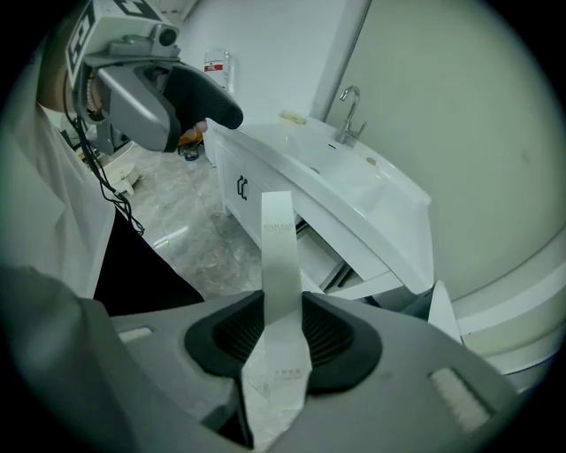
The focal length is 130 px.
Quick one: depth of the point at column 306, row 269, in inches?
Estimated at 23.6 inches.

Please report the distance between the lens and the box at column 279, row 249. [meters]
Roughly 0.117 meters.

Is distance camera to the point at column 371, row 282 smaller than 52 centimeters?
yes

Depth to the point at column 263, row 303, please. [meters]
0.101 meters from the camera.

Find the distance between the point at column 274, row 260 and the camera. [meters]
0.114 meters or so.

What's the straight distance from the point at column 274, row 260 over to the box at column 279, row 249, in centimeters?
I'd say 1.1 centimeters.

